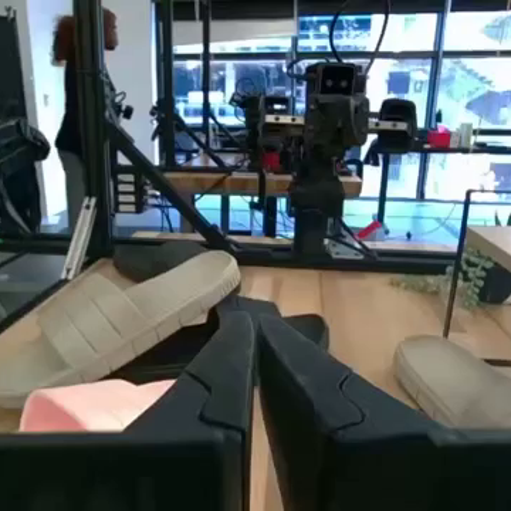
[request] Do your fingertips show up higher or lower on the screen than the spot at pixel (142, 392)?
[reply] higher
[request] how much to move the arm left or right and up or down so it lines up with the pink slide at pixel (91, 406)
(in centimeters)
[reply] 9.8 left / 14.7 down
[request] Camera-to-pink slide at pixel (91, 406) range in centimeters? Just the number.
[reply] 30.9
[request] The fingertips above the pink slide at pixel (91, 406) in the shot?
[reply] yes
